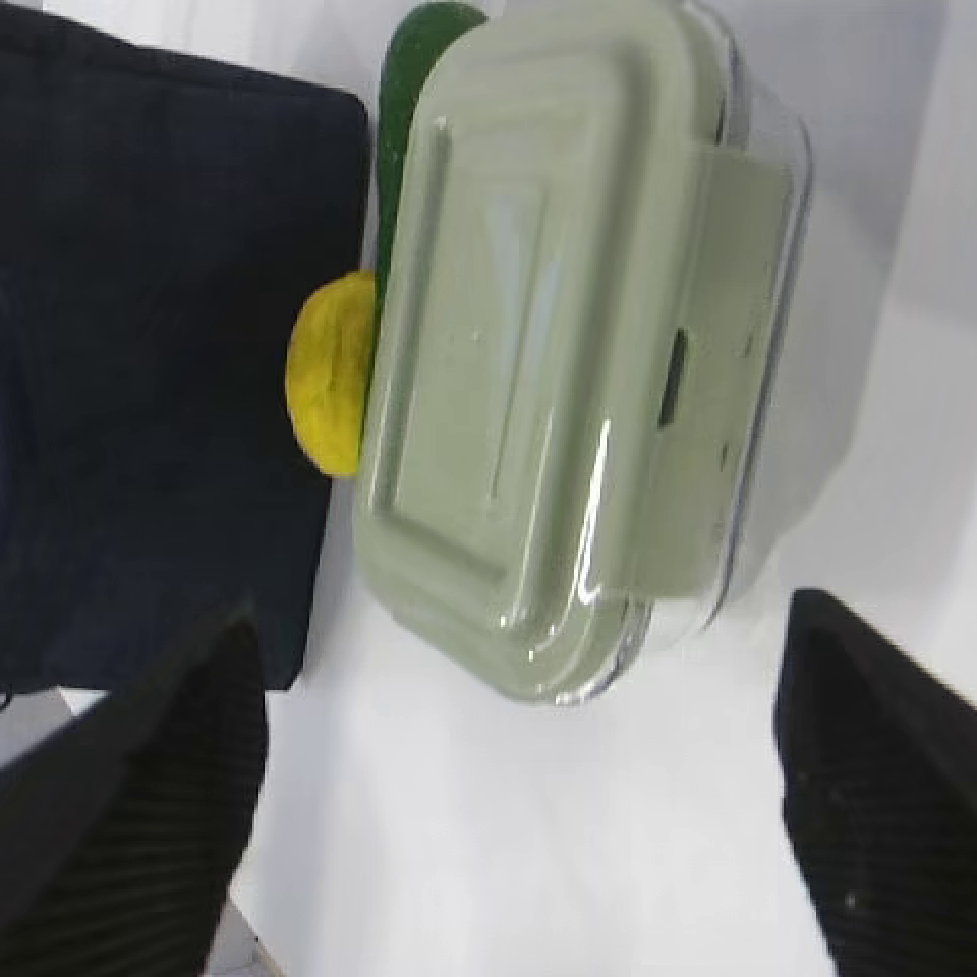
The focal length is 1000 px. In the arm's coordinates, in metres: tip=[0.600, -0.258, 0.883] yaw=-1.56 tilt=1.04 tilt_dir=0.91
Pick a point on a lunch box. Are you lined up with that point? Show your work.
Lunch box: at (560, 347)
Spot straight below the gripper: (974, 633)
Offset right in the picture ≈ -0.045 m
Offset up in the picture ≈ 0.055 m
Picture right, in the arm's axes = (cos(yaw), sin(yaw)) = (cos(-1.56), sin(-1.56)) = (0.011, -1.000)
Picture up, in the arm's axes = (-sin(yaw), cos(yaw)) = (1.000, 0.011)
Move = offset right × picture right + offset up × picture up = -0.045 × (0.011, -1.000) + 0.055 × (1.000, 0.011) = (0.055, 0.046) m
Target = tip + move = (0.600, -0.258) + (0.055, 0.046) = (0.655, -0.212) m
Length of the move = √(0.055² + 0.046²) = 0.072 m
Lined up (within 0.02 m)? 0.072 ≥ 0.02, so no
